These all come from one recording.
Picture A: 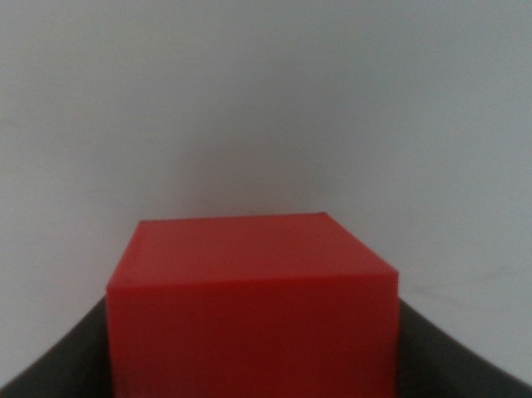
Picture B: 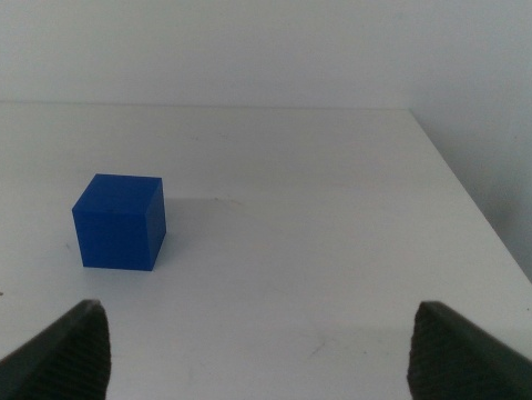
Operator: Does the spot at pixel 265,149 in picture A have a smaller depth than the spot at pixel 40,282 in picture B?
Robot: Yes
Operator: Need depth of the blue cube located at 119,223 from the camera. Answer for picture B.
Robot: 33.1 cm
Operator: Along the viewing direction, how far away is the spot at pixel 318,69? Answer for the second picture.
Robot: 62.1 cm
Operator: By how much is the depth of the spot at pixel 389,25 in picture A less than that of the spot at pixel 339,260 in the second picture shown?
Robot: 22.8 cm
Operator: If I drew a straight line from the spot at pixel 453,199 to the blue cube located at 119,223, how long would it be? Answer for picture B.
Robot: 29.8 cm
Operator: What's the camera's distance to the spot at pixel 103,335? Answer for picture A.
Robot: 9.2 cm
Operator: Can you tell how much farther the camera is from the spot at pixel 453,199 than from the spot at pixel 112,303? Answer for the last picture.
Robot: 13.8 cm
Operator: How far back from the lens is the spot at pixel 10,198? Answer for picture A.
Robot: 13.8 cm
